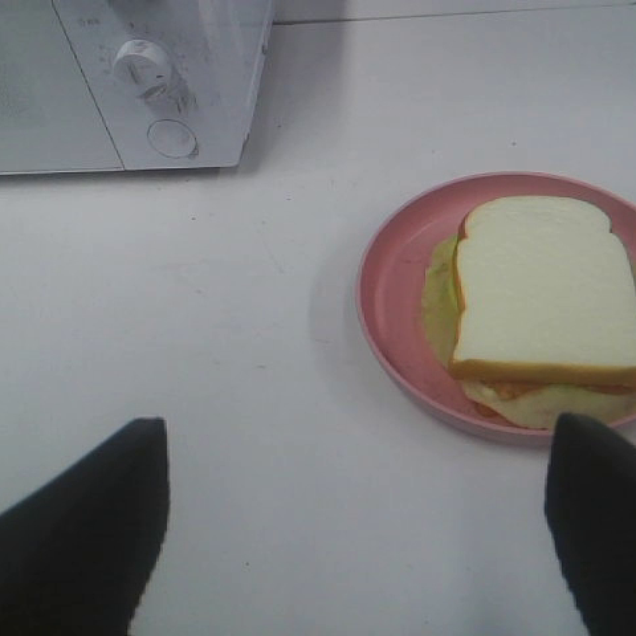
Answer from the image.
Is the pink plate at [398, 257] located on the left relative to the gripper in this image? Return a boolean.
False

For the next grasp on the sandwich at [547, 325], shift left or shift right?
To line up with the sandwich at [547, 325], the gripper must shift right.

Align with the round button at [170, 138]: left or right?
Aligning the TCP with the round button at [170, 138] requires a shift to the left.

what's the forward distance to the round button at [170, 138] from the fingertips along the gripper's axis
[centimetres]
The along-axis distance from the fingertips to the round button at [170, 138] works out to 41.5 centimetres.

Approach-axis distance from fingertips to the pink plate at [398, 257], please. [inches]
In the gripper's forward direction, the gap from the tips to the pink plate at [398, 257] measures 13.3 inches.

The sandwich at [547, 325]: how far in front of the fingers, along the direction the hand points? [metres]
Counting only the direction the gripper points, the sandwich at [547, 325] is ahead of the jaw tips by 0.233 metres.

